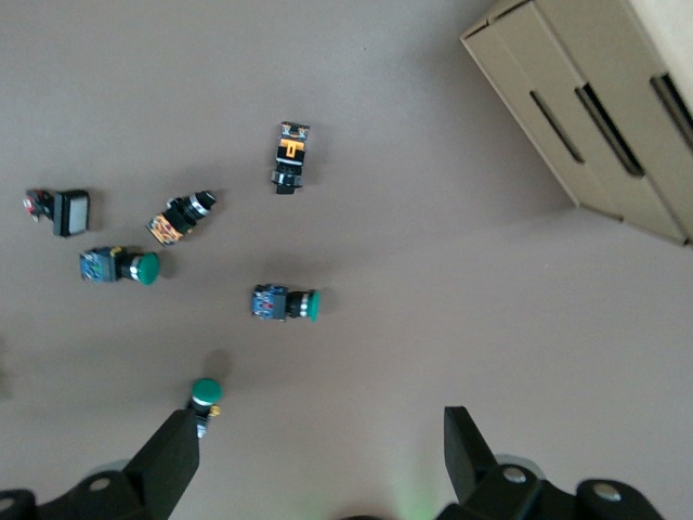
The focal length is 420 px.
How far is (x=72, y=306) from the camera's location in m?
0.521

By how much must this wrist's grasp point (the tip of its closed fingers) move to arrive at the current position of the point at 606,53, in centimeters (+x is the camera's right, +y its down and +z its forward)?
(16.9, -18.7, 9.0)

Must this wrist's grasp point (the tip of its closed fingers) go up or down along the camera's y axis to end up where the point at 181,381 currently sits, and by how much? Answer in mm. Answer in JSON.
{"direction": "down", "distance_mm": 102}

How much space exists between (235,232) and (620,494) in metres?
0.458

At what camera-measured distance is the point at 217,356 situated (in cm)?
55.2

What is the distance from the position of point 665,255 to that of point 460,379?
1.002 ft

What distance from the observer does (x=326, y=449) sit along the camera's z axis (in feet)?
2.000

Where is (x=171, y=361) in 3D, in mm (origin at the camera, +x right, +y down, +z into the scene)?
(-235, 132, 552)

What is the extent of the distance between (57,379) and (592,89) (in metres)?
0.681

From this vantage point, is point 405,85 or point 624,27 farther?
point 405,85

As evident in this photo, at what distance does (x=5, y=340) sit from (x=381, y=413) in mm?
504

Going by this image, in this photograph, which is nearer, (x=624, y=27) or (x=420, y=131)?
(x=624, y=27)

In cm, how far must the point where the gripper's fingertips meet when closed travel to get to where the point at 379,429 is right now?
47.7

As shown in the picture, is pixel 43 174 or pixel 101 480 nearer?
pixel 101 480

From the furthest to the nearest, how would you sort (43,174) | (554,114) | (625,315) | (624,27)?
1. (625,315)
2. (43,174)
3. (554,114)
4. (624,27)

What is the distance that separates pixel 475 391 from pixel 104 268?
50.2 cm

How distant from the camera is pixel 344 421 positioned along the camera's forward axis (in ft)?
1.951

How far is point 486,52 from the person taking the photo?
405mm

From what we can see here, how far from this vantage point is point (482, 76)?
0.450 meters

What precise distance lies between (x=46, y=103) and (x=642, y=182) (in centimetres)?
57.8

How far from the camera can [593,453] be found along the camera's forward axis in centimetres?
63.0

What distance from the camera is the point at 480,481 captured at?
110 mm

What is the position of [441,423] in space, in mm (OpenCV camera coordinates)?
(133, 232, 602)

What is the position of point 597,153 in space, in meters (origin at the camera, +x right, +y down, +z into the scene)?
(0.215, -0.094, 0.360)

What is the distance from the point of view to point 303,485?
63.1cm

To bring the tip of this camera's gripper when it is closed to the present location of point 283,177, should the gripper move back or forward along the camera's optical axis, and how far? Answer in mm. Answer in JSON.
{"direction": "forward", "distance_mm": 286}

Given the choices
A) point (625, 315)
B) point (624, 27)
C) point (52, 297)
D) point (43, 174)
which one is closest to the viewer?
point (624, 27)
